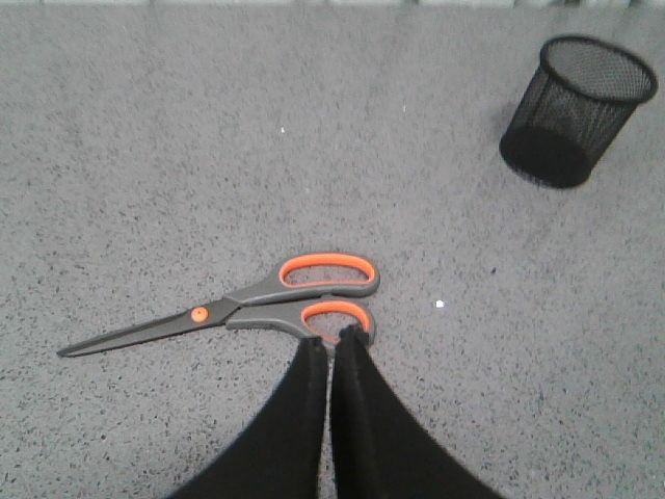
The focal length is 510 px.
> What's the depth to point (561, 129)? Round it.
40 centimeters
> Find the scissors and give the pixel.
(250, 304)
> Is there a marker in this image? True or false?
false
